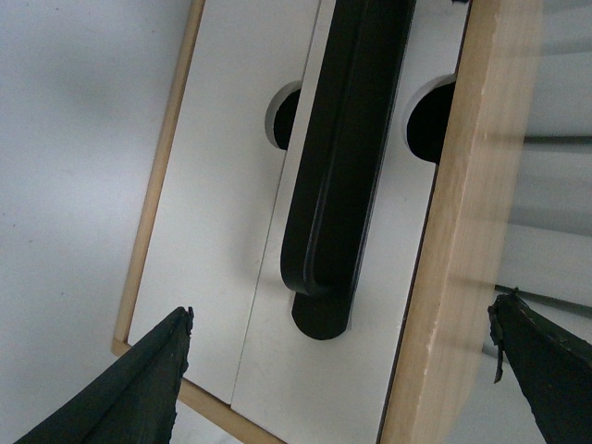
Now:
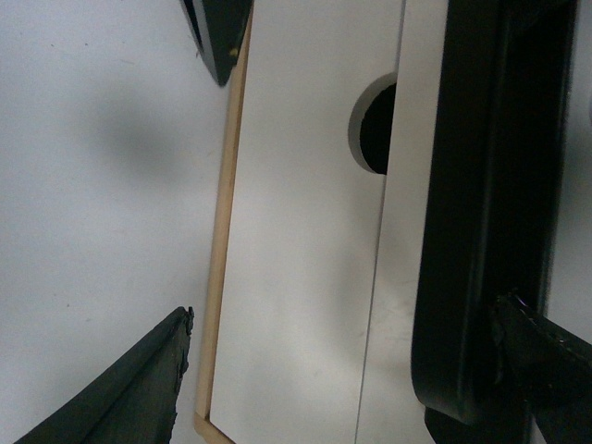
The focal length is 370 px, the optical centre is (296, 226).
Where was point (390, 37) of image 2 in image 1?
[302, 56]
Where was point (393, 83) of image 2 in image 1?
[299, 90]
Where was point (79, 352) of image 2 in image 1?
[19, 268]
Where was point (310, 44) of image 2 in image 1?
[246, 48]
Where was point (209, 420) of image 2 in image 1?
[127, 342]
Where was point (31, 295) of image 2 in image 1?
out of view
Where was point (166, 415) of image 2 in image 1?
on the gripper
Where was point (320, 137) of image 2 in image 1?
[245, 119]
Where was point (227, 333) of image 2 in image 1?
[151, 269]
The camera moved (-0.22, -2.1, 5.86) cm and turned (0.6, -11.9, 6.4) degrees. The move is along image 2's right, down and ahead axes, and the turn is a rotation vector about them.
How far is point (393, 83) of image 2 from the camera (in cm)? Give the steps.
Same point in image 1: (299, 90)
Lens distortion: small
Corrected for the turn = (299, 90) rotated by (-0.6, 11.9, -6.4) degrees = (361, 88)
Shift in x = 361 - 393 = -32 px
Pixels from centre = 361 - 296 = 65 px
Depth = (focal length × move right - pixels from centre × move ahead) / shift = (370 × (-0.22) - 65 × 5.86) / (-32) = (-81.4 - 380.9) / (-32) = -462.3 / (-32) = 14.4 cm
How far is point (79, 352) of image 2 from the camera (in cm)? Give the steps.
Same point in image 1: (19, 268)
Lens distortion: small
Corrected for the turn = (19, 268) rotated by (-0.6, 11.9, -6.4) degrees = (129, 290)
Shift in y = 290 - 352 = -62 px
Pixels from centre = 290 - 226 = 64 px
Depth = (focal length × move down - pixels from centre × move ahead) / shift = (370 × (-2.1) - 64 × 5.86) / (-62) = (-777 - 375.04) / (-62) = -1152.04 / (-62) = 18.6 cm
